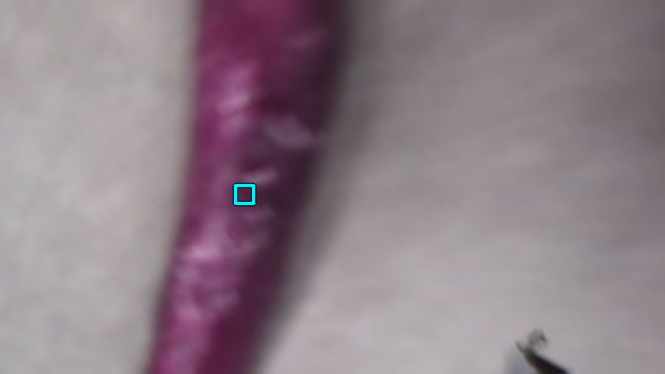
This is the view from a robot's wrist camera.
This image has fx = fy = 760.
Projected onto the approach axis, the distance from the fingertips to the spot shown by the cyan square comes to seven centimetres.
